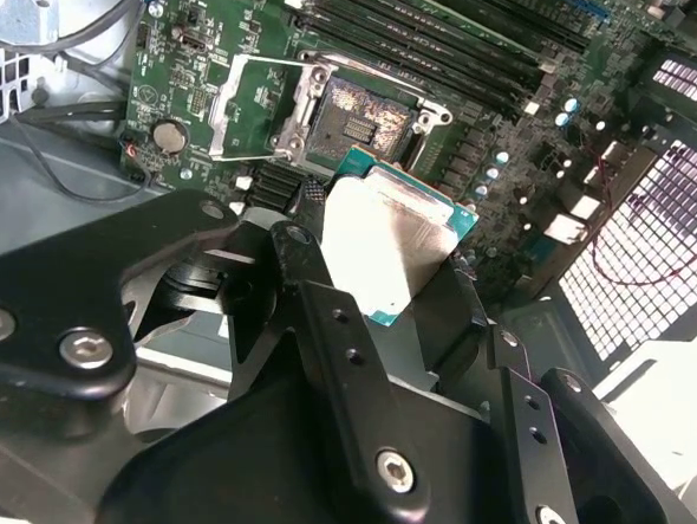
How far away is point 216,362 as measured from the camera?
0.224 metres

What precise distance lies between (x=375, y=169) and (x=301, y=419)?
82mm

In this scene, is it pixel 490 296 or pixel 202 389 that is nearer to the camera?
pixel 202 389

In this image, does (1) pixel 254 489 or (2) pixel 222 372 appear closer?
(1) pixel 254 489

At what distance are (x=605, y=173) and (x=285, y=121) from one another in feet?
0.677

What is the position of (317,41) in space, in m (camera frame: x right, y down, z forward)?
(-0.018, -0.128, 0.273)

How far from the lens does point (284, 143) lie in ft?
0.987

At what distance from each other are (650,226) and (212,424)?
0.908 ft

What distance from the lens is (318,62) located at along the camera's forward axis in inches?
10.87

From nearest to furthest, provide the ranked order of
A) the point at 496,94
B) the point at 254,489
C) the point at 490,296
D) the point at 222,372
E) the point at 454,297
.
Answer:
the point at 254,489, the point at 454,297, the point at 222,372, the point at 496,94, the point at 490,296

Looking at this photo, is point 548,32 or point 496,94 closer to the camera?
point 548,32

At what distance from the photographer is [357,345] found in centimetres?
8.0

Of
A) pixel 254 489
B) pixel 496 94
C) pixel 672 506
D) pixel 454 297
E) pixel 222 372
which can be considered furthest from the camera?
pixel 496 94

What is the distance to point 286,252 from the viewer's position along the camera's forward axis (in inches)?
4.09

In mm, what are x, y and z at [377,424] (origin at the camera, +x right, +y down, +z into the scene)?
(4, 23, 66)

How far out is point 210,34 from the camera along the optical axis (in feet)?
0.896

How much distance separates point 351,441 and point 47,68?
34.0 centimetres

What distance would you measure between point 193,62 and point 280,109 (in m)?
0.058

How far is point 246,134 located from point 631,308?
0.831ft

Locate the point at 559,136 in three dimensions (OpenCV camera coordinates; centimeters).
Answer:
(13.6, -8.1, 30.2)

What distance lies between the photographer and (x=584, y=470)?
9.6 cm

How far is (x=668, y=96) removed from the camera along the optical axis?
10.09 inches

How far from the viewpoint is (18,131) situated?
0.306m
